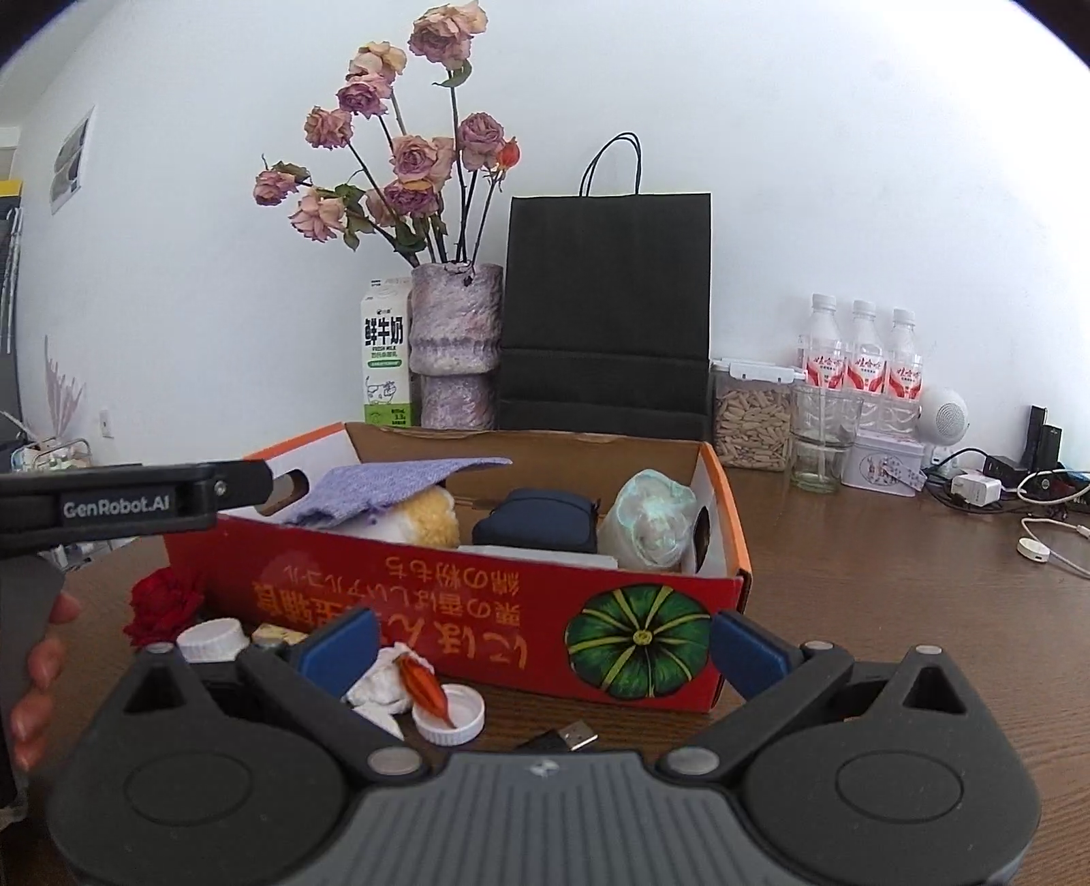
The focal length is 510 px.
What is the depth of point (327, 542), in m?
0.210
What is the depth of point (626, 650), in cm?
19.6
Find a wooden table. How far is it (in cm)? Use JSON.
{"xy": [885, 580], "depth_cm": 30.9}
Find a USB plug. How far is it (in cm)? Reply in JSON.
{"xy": [572, 735], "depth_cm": 18.9}
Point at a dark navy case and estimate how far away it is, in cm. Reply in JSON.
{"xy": [535, 521], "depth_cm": 30.4}
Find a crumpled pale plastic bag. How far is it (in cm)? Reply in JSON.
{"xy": [650, 521], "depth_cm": 29.6}
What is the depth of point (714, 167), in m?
0.559
